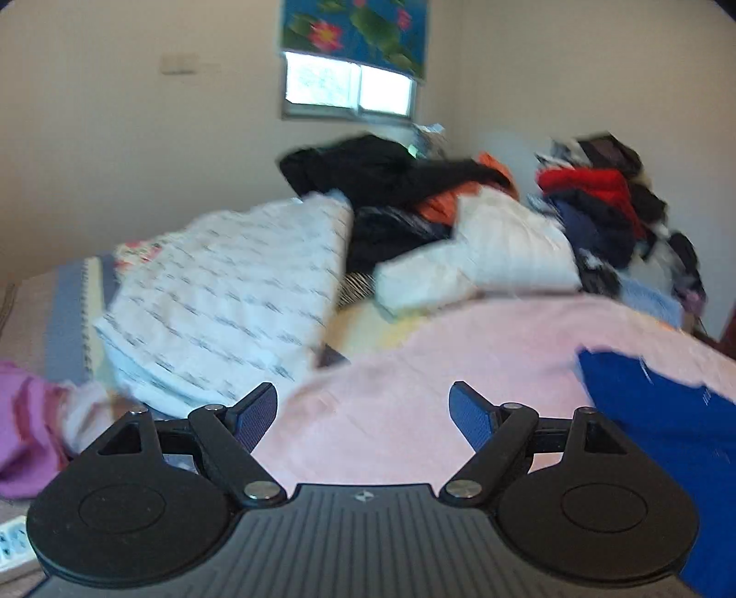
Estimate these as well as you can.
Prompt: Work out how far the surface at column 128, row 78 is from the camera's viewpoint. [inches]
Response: 39.3

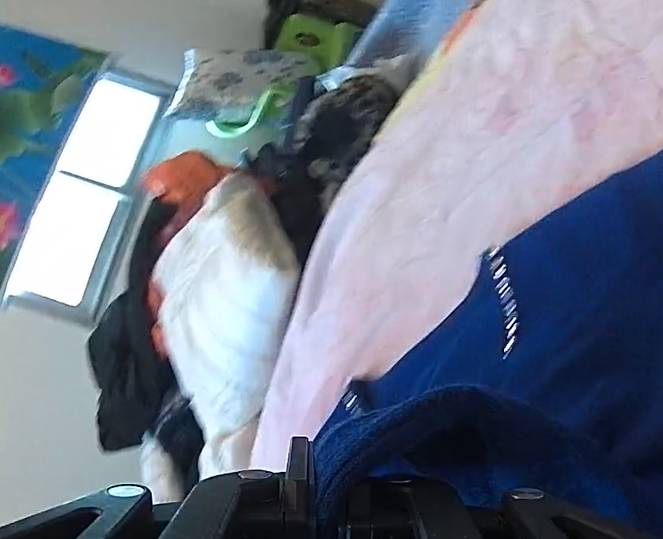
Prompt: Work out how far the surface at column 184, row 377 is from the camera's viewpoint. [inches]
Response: 33.8

